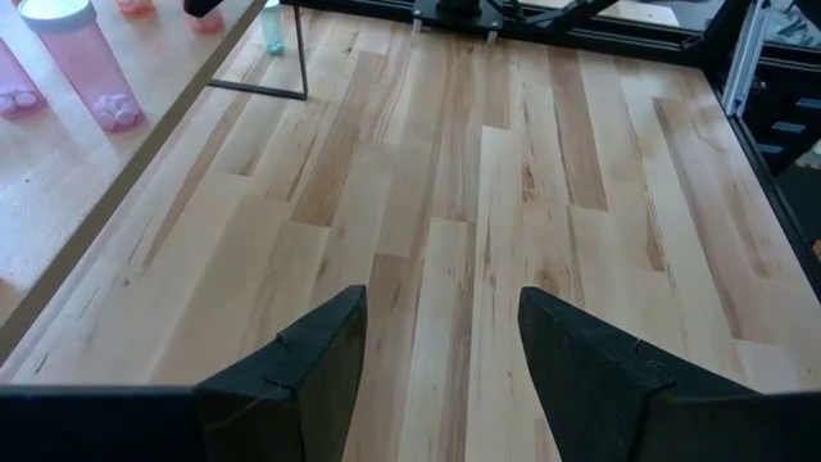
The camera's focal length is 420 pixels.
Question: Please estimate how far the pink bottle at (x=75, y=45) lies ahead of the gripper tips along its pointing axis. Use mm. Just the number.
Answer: 108

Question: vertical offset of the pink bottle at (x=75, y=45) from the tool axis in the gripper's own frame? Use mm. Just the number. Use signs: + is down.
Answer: -72

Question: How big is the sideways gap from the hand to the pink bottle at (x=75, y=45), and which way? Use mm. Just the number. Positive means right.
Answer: -164

